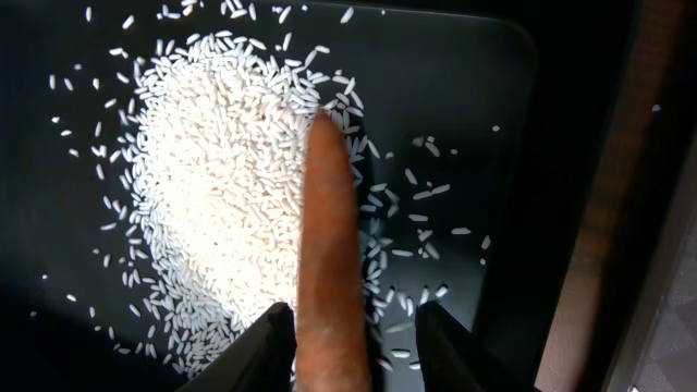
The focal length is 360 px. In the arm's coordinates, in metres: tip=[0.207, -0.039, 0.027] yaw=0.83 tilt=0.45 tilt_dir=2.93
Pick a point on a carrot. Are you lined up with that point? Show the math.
Carrot: pixel (330, 228)
Where the gripper would land: (366, 291)
Offset right in the image ~ -0.010 m
Offset up in the image ~ 0.022 m
Image right, in the arm's axes = (cos(yaw), sin(yaw)) = (cos(0.83), sin(0.83)) = (0.675, 0.738)
Image up, in the arm's axes = (-sin(yaw), cos(yaw)) = (-0.738, 0.675)
Move = offset right * image right + offset up * image up = -0.010 * (0.675, 0.738) + 0.022 * (-0.738, 0.675) = (-0.023, 0.007) m
New position = tip + move = (0.207, -0.039) + (-0.023, 0.007) = (0.184, -0.032) m
Distance to move = sqrt((-0.023)**2 + 0.007**2) = 0.024 m
Lined up (within 0.02 m)? 0.024 >= 0.02, so no
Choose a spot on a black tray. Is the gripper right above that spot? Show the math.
Black tray: pixel (478, 75)
Where the gripper would land: (366, 291)
Offset right in the image ~ 0.036 m
Offset up in the image ~ 0.072 m
Image right, in the arm's axes = (cos(yaw), sin(yaw)) = (cos(0.83), sin(0.83)) = (0.675, 0.738)
Image up, in the arm's axes = (-sin(yaw), cos(yaw)) = (-0.738, 0.675)
Move = offset right * image right + offset up * image up = 0.036 * (0.675, 0.738) + 0.072 * (-0.738, 0.675) = (-0.029, 0.075) m
New position = tip + move = (0.207, -0.039) + (-0.029, 0.075) = (0.178, 0.036) m
Distance to move = sqrt((-0.029)**2 + 0.075**2) = 0.080 m
Lined up (within 0.02 m)? 0.080 >= 0.02, so no
